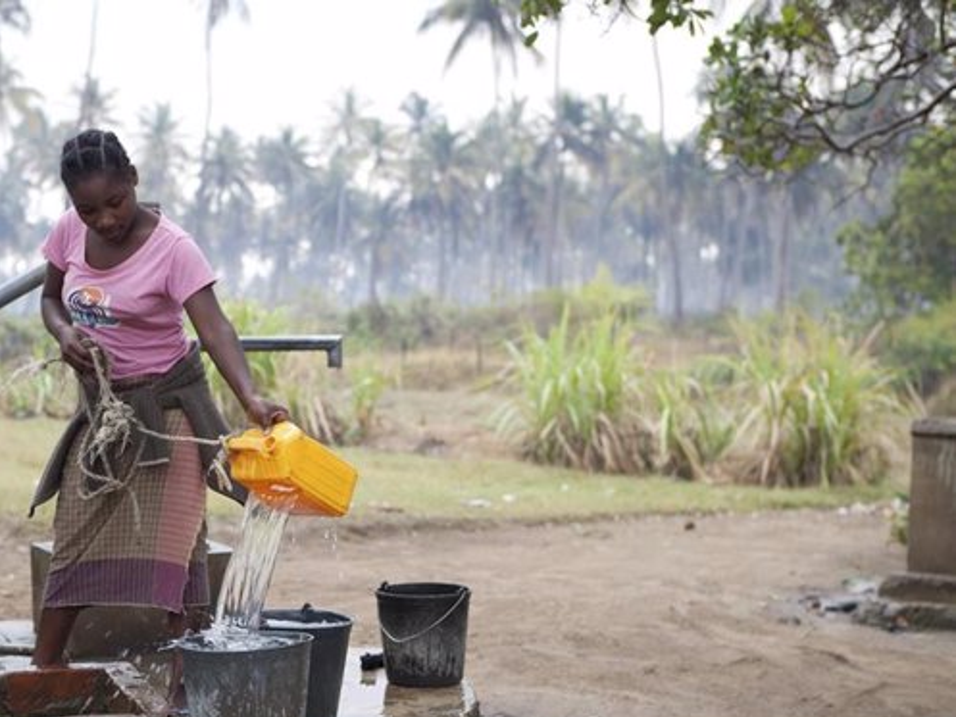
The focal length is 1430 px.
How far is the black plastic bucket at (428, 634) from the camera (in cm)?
401.6
